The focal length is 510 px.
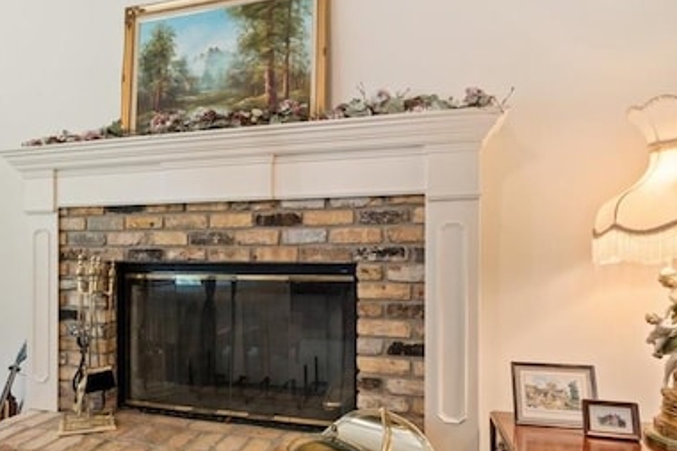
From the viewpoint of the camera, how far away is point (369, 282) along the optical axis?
215 centimetres

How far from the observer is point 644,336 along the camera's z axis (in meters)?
2.16

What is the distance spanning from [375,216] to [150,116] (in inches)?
49.9

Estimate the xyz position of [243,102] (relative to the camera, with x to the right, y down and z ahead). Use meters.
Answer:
(-0.47, -0.58, 2.44)

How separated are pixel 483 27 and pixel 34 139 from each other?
2292 mm

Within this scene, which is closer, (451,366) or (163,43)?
(451,366)

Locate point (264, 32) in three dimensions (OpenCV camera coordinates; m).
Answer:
(-0.36, -0.91, 2.45)

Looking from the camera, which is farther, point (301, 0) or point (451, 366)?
point (301, 0)

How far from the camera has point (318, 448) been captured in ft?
6.11

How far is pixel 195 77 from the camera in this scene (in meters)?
2.51

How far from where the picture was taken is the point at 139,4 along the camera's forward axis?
263cm

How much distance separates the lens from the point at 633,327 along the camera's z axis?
7.12 ft

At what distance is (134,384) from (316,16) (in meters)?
1.99

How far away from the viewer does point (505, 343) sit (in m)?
2.23

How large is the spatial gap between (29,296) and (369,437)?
1.85m

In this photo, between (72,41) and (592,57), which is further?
(72,41)

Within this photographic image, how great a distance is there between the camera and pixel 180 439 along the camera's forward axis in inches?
81.8

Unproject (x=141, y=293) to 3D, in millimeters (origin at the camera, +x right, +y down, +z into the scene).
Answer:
(-999, 343, 2464)

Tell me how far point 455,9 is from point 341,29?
494mm

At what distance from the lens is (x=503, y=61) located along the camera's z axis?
2.27 meters

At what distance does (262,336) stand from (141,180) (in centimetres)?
93
